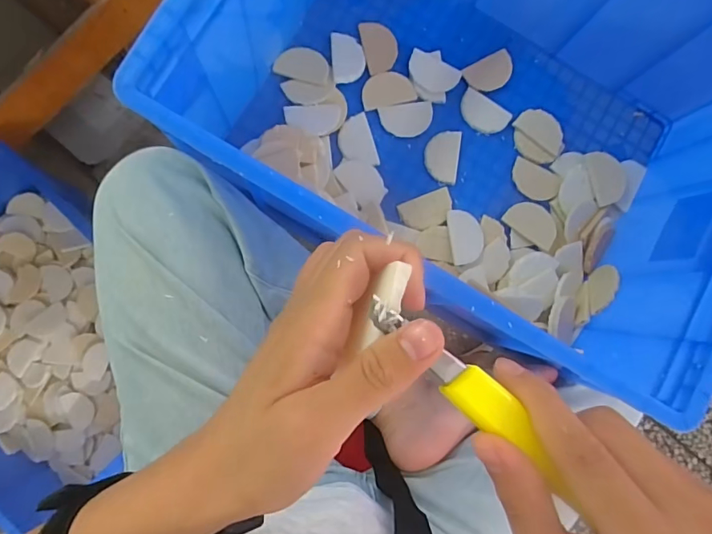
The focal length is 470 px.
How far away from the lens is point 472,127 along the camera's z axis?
1.979 ft

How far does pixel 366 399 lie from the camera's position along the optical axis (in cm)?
15.8

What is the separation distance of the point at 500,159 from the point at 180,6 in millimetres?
405

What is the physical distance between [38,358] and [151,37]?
685 mm

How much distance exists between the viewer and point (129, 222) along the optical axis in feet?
1.333

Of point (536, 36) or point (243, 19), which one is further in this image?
point (536, 36)

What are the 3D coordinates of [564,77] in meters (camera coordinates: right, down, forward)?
(0.276, -0.250, 0.617)

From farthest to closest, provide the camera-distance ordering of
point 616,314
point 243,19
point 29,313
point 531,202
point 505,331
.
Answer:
point 29,313
point 531,202
point 616,314
point 243,19
point 505,331

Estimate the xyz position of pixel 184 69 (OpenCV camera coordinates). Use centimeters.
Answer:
(-14.9, -17.2, 40.6)

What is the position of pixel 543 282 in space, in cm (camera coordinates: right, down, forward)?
(22.4, 1.9, 56.0)

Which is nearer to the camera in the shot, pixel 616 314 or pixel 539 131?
pixel 616 314

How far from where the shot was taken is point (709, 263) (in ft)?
1.407

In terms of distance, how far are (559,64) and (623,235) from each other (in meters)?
0.239

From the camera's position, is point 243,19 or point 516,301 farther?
point 516,301

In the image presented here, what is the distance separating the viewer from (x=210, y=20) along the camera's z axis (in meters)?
0.399

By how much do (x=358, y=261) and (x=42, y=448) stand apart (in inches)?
35.56

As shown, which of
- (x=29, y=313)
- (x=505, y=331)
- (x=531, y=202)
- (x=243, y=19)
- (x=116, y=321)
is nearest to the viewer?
(x=505, y=331)

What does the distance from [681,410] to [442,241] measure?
292 mm

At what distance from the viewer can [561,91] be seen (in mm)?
619

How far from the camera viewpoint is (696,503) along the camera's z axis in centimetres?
15.9

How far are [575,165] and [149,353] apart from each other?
1.755 ft

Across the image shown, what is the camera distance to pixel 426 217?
1.911ft

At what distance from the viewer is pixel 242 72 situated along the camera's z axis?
52.2 centimetres
